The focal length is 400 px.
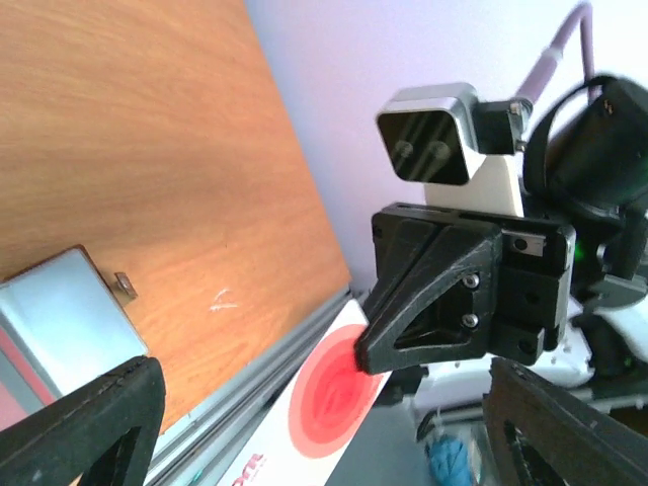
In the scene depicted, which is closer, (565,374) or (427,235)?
(427,235)

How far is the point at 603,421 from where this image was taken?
2.54 inches

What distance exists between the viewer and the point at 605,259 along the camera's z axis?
0.254m

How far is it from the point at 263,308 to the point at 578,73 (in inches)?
23.10

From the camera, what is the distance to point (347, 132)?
0.764 meters

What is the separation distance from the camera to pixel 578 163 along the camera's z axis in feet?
0.718

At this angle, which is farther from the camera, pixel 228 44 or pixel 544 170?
pixel 228 44

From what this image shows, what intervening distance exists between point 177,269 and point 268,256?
16.6 centimetres

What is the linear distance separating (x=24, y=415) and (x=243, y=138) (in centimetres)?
44.4

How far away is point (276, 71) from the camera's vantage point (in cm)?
79.5

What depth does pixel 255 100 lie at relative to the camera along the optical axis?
0.669 meters

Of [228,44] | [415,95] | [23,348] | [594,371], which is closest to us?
[415,95]

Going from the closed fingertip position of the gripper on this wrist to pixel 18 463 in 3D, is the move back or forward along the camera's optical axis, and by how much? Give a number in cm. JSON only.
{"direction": "back", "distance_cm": 3.8}

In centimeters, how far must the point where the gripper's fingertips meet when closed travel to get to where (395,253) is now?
10.3

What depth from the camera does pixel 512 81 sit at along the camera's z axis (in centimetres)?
65.5

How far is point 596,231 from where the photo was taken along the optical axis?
25.3cm

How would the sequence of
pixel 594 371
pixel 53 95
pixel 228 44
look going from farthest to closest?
pixel 228 44, pixel 594 371, pixel 53 95

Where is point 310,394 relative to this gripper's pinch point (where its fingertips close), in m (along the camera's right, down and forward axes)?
(-0.004, 0.020, 0.043)

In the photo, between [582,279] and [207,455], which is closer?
[582,279]

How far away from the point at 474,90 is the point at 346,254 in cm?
63.9

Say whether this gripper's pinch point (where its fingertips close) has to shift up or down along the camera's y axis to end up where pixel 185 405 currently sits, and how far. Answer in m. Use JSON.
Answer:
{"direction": "down", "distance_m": 0.114}

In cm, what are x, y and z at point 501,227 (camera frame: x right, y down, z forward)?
(8.7, -0.6, 19.0)

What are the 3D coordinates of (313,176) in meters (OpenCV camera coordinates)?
(-0.015, -0.127, 0.798)

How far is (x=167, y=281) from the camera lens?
1.251 feet

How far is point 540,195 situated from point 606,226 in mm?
52

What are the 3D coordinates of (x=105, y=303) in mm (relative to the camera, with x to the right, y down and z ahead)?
(-157, 46, 287)

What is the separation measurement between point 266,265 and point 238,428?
0.688 ft
